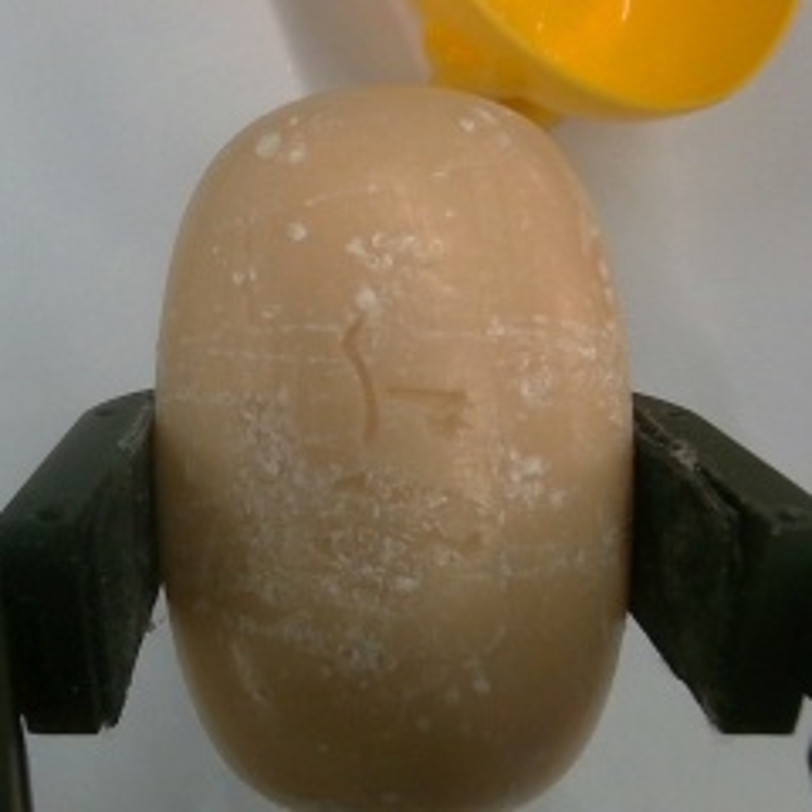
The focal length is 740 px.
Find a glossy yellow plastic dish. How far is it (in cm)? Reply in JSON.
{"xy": [576, 45], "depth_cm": 15.3}
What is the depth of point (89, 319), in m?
0.17
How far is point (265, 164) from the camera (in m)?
0.08
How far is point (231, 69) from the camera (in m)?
0.17
